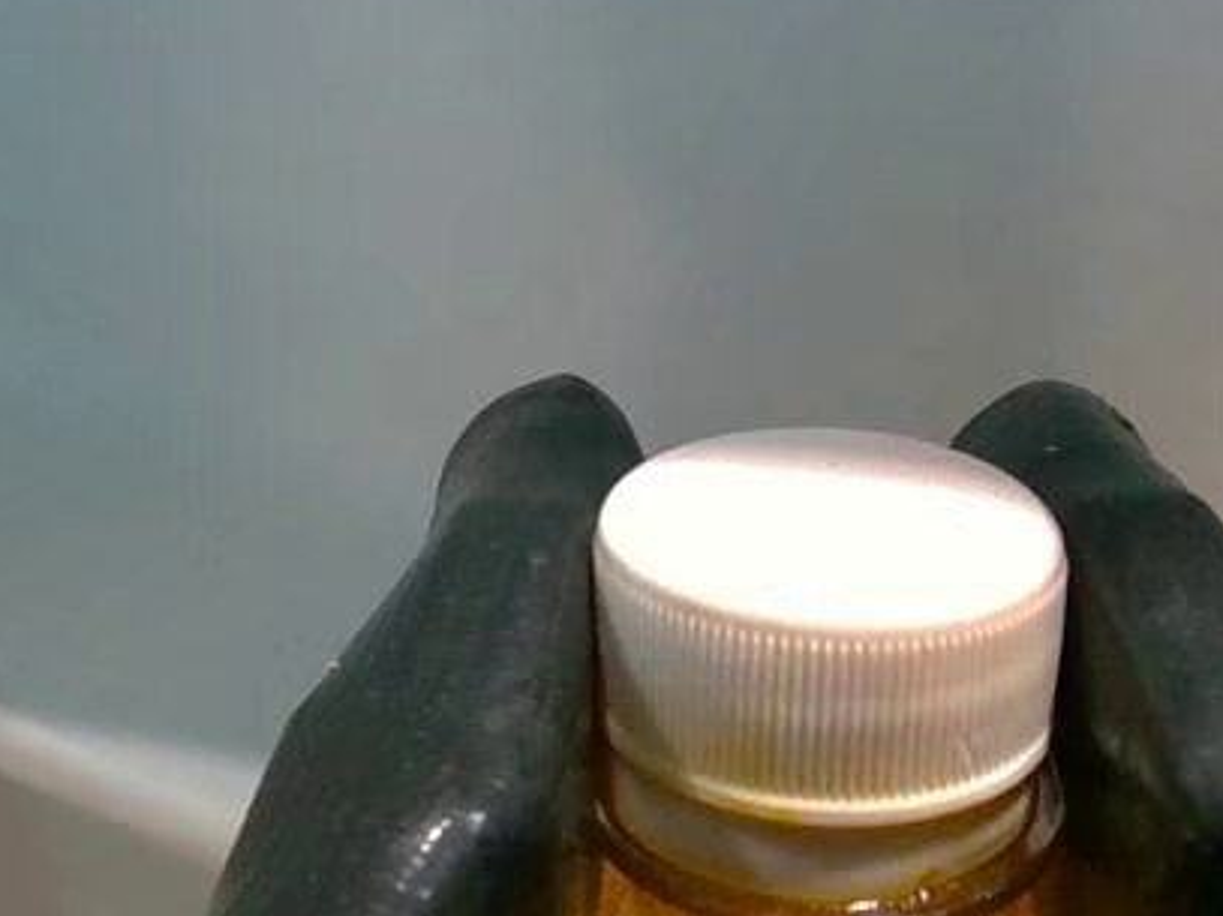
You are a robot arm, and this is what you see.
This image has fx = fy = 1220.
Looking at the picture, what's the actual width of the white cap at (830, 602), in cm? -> Approximately 2.4 centimeters.
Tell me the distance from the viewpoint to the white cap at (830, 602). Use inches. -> Approximately 2.5 inches.
